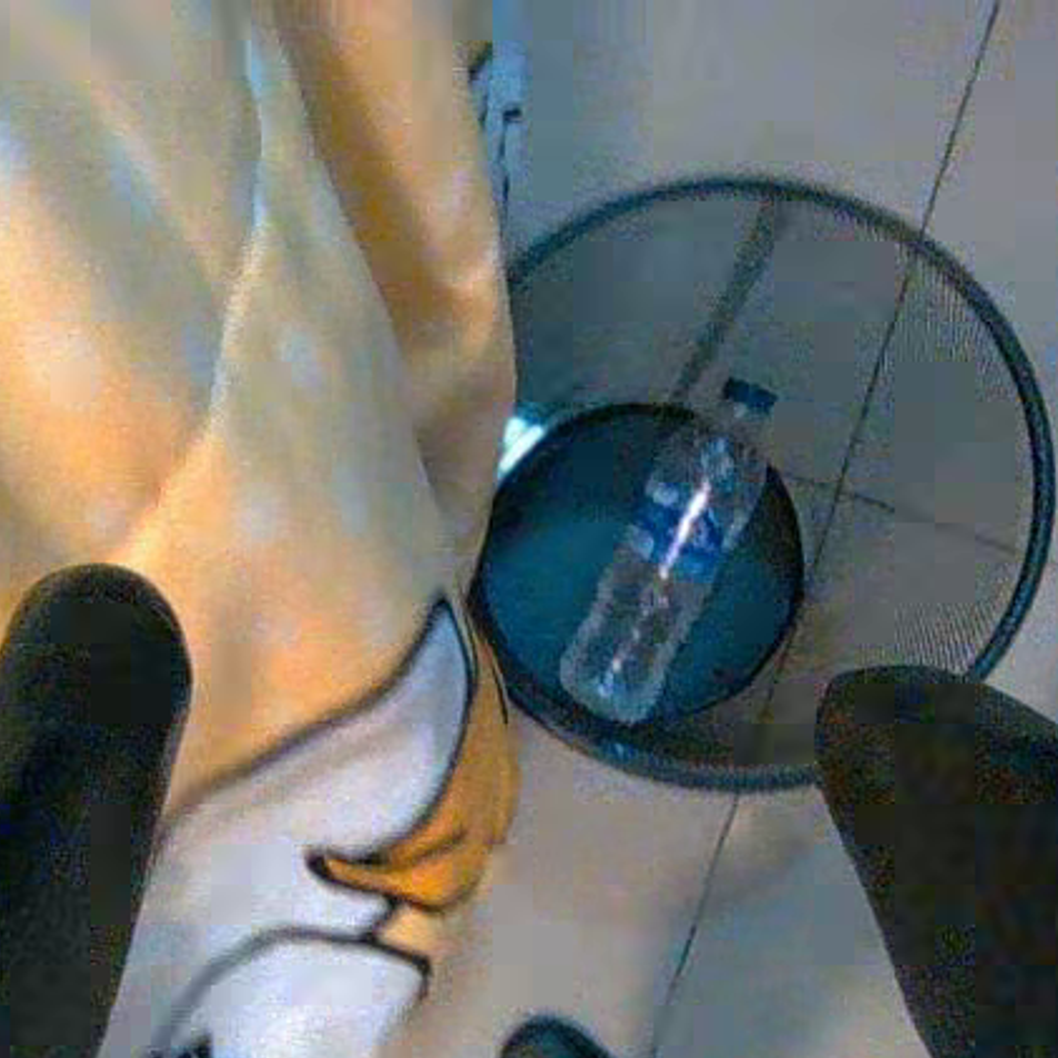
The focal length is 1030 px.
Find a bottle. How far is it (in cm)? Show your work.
Position in the image: (704, 483)
Edge pixels: (592, 708), (754, 385)
Size in pixels = √((754 − 592)² + (708 − 385)²) = 361 px
True size ≈ 20.1 cm
Distance from the camera = focal length × true size ÷ size in pixels = 1030 × 20.1 ÷ 361 = 57.3 cm
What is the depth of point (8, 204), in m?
0.130
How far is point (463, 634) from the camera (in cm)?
21.6
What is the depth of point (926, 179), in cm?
66.2
